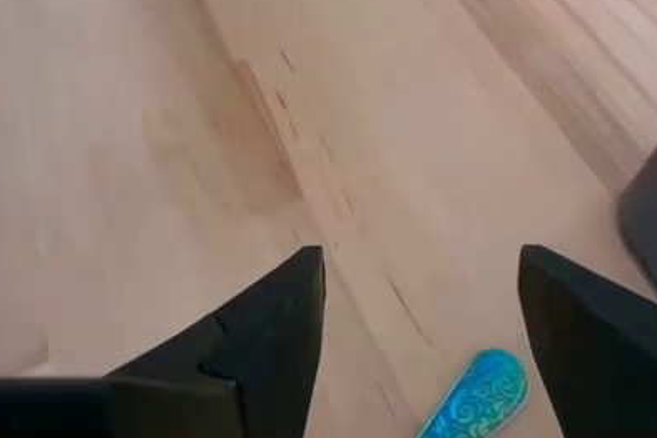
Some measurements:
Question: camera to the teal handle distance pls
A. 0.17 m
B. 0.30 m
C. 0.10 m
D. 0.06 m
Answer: A.

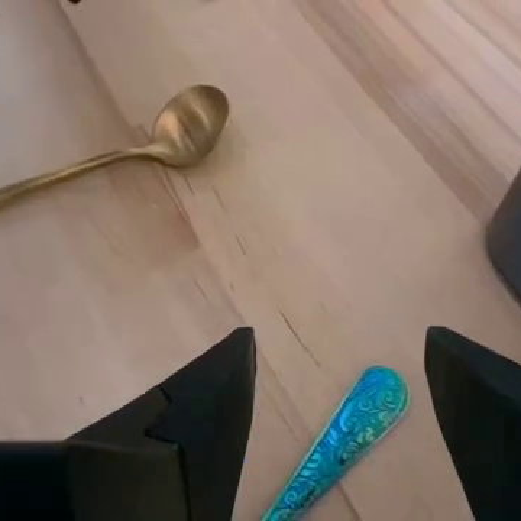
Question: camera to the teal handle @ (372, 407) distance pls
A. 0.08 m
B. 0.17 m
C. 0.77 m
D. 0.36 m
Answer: B.

